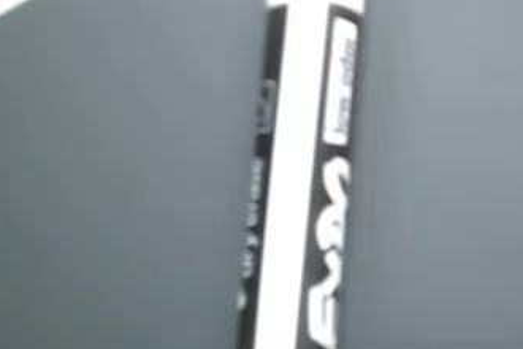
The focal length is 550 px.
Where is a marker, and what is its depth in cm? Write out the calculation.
Pixel: (297, 214)
Edge pixels: (251, 177), (349, 185)
Span in pixels = √((349 - 251)² + (185 - 177)²) = 98 px
Real span ≈ 1.7 cm
Depth = focal length · real span / span in pixels = 550 · 1.7 / 98 = 9.5 cm
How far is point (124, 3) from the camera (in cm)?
14.2
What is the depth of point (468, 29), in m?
0.11
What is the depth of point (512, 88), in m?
0.10
